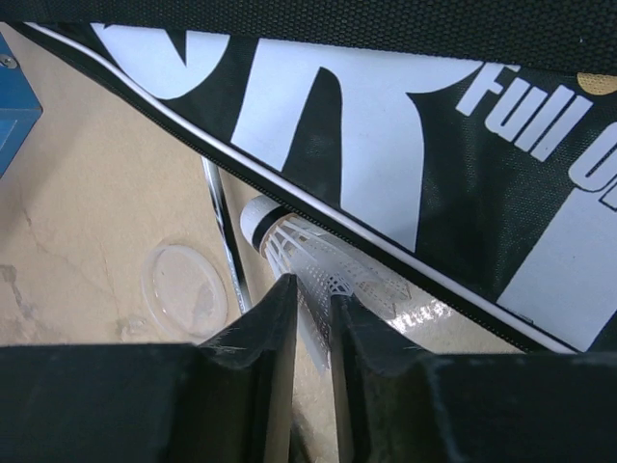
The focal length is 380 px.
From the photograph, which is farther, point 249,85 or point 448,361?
point 249,85

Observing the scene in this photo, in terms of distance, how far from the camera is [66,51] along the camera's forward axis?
0.619ft

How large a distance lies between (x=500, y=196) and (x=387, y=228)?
37 millimetres

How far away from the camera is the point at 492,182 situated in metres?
0.113

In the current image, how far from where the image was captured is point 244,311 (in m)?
0.193

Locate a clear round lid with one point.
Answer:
(187, 285)

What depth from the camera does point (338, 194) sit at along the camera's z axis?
137mm

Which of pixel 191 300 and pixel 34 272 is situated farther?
pixel 34 272

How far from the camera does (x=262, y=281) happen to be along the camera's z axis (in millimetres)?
201

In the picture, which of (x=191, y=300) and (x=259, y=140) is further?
(x=191, y=300)

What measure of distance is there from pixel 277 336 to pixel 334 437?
0.155m

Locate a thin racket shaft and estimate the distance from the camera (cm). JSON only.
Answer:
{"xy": [224, 222], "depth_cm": 18.6}

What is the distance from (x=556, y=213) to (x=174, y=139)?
0.182 metres

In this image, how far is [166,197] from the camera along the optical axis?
22.0cm

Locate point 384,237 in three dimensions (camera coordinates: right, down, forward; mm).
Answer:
(24, 0, 133)

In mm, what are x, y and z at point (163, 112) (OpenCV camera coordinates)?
(-68, -56, 169)

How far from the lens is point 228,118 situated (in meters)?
0.153

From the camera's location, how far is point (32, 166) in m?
0.278

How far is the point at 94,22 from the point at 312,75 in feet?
0.386
